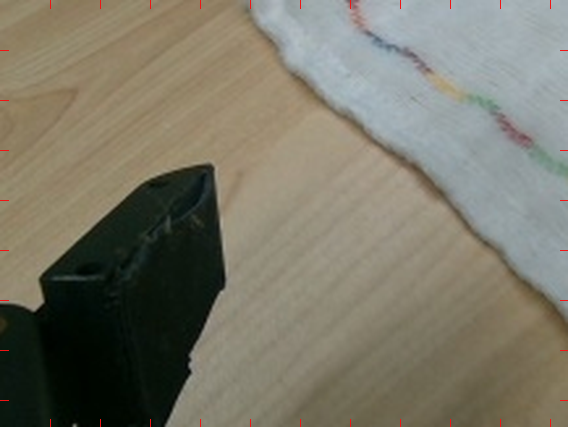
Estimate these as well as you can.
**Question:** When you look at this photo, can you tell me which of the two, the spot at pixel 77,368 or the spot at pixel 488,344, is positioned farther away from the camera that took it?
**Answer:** the spot at pixel 488,344

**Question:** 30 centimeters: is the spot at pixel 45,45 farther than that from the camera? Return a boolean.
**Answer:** false

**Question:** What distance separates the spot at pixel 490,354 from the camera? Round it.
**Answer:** 12 centimeters

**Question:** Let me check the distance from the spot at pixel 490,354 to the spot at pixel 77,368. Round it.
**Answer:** 9 centimeters

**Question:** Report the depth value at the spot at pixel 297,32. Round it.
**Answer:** 18 centimeters

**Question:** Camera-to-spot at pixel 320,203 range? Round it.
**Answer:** 15 centimeters

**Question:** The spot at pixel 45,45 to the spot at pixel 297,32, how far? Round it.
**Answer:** 8 centimeters

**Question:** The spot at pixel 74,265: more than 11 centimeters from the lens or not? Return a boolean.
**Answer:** false

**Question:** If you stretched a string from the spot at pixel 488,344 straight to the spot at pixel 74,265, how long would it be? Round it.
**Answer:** 9 centimeters

